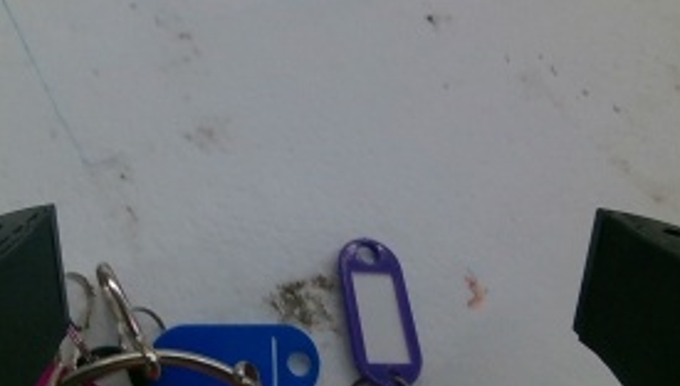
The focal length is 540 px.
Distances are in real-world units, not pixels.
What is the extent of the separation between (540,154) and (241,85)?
11.9 centimetres

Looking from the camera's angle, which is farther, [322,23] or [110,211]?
[322,23]

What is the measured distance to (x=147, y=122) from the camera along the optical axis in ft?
0.611

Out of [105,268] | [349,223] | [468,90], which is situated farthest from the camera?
[468,90]

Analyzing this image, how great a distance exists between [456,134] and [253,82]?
81 millimetres

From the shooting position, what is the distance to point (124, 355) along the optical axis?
133 mm

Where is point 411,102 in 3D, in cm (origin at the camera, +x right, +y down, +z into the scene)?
(2.8, -3.6, 22.1)

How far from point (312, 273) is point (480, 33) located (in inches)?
5.96

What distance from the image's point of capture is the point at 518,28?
265mm

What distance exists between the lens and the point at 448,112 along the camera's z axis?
0.729 ft

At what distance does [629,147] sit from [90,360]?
21.5cm

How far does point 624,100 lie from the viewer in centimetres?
24.9

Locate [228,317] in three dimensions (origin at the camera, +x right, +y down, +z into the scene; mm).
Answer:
(-33, 37, 154)

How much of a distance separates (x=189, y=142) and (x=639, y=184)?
171mm

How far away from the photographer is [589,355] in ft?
0.571

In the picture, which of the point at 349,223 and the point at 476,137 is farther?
the point at 476,137

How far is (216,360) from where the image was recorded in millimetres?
142

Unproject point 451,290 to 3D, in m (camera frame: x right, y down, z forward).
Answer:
(0.034, 0.031, 0.176)

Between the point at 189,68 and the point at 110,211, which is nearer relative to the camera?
the point at 110,211

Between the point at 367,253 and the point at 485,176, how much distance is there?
0.060m

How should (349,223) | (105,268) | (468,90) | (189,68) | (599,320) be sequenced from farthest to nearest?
(468,90) → (189,68) → (349,223) → (105,268) → (599,320)

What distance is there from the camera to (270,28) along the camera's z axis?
0.754 ft

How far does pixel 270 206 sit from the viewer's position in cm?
17.8
